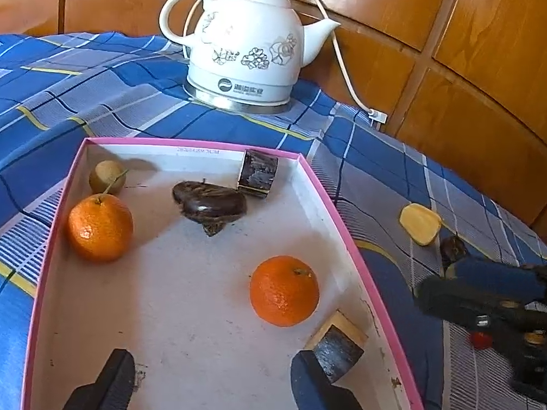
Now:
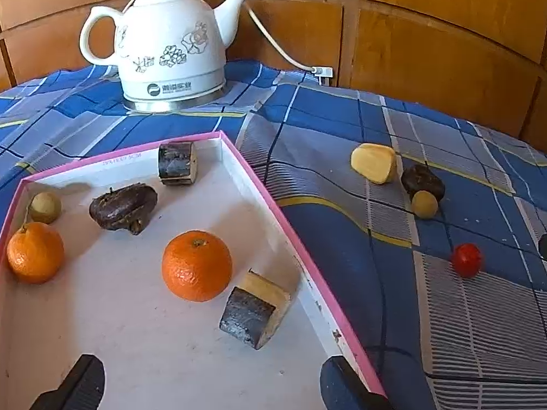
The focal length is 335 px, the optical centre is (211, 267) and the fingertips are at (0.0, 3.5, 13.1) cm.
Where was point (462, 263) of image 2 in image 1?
[480, 337]
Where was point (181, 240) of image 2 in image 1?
[280, 263]
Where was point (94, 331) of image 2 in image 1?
[162, 334]
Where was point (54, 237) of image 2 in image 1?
[128, 217]
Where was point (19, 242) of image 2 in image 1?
[90, 213]
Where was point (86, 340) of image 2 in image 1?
[152, 342]
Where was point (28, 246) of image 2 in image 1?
[102, 221]
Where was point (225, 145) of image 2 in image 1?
[301, 169]
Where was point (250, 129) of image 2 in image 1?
[317, 157]
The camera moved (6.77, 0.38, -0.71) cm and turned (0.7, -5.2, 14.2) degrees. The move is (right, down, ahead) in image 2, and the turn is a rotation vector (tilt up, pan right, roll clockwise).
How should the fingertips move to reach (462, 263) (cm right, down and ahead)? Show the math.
Match in image 1: (480, 337)
Lens distortion: too large to triangulate
Depth ≈ 19.2 cm
Right of the camera ≈ 18.2 cm
Down from the camera ≈ -0.3 cm
From the fingertips = (right, down, depth) − fingertips = (18.2, -0.3, 19.2) − (0.0, 3.5, 13.1) = (18.2, -3.8, 6.1) cm
Between the fingers? no
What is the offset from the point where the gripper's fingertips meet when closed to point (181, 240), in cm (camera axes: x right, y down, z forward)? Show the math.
Match in image 1: (280, 263)
Lens distortion: small
With the camera's turn undone = (280, 263) rotated by (-0.7, 5.2, -14.2) degrees = (309, 246)
Disparity in x = 309 − 181 = 128 px
Pixels from centre = 309 − 211 = 98 px
Depth = (focal length × move right − pixels from centre × move ahead) ÷ disparity = (335 × 6.77 − 98 × (-0.71)) ÷ 128 = (2267.95 − (-69.58)) ÷ 128 = 2337.53 ÷ 128 = 18.3 cm
Right of the camera = (x − centre x) × depth ÷ focal length = (181 − 211) × 18.3 ÷ 335 = -1.6 cm
Down from the camera = (y − centre y) × depth ÷ focal length = (240 − 267) × 18.3 ÷ 335 = -1.5 cm
From the fingertips = (right, down, depth) − fingertips = (-1.6, -1.5, 18.3) − (0.0, 3.5, 13.1) = (-1.6, -5.0, 5.2) cm
Between the fingers? no
